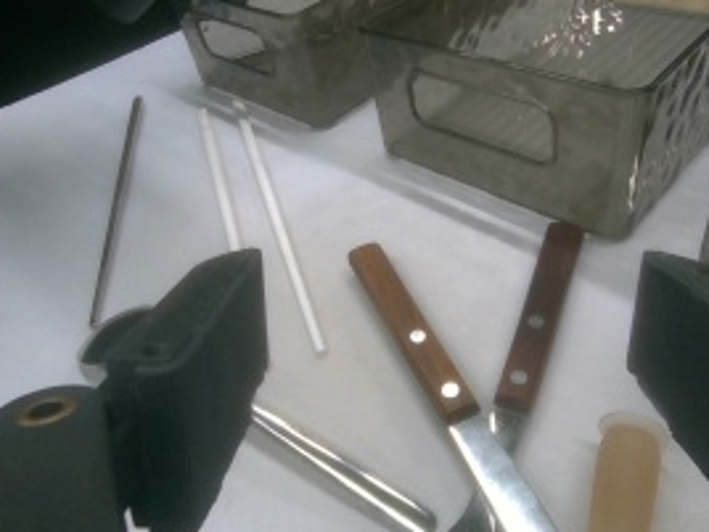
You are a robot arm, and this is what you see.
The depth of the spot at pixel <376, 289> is 24 centimetres.
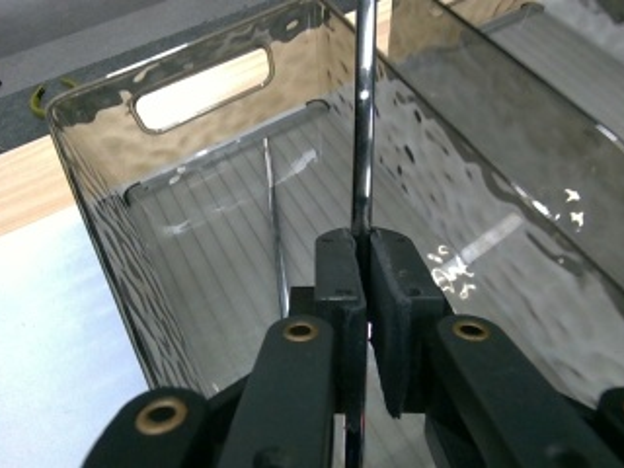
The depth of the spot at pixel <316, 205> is 25 centimetres.
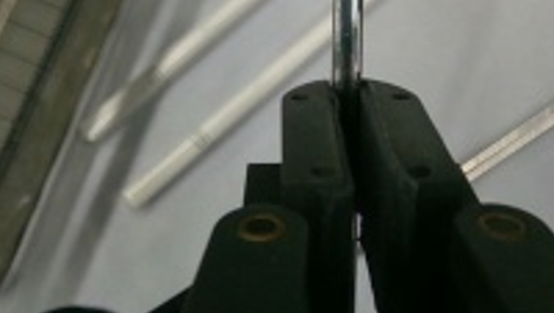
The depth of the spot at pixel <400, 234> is 8 centimetres.
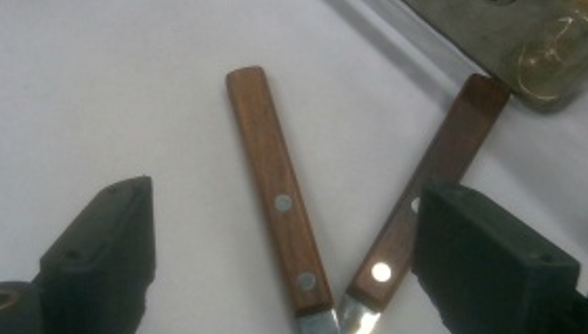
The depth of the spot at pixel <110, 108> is 19 centimetres.
